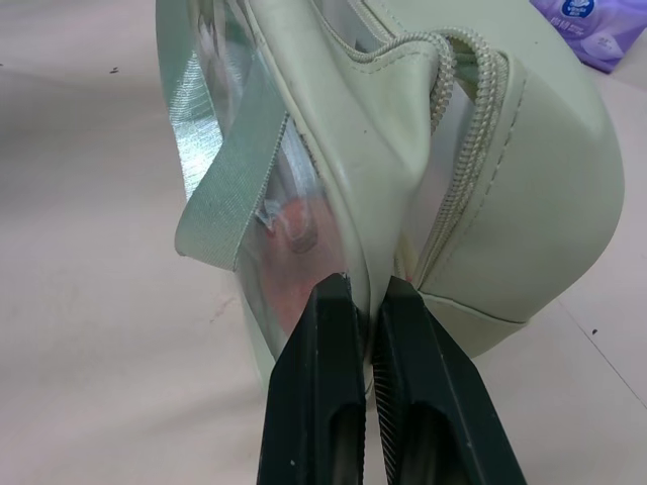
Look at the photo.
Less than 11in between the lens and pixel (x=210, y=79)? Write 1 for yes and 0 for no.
1
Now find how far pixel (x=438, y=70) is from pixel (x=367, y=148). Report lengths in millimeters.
22mm
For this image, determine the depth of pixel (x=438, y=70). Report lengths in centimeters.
8.1cm
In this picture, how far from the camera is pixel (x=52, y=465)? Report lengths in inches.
6.2in
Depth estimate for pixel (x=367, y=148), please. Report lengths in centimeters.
8.0cm
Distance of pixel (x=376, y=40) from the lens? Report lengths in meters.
0.093m
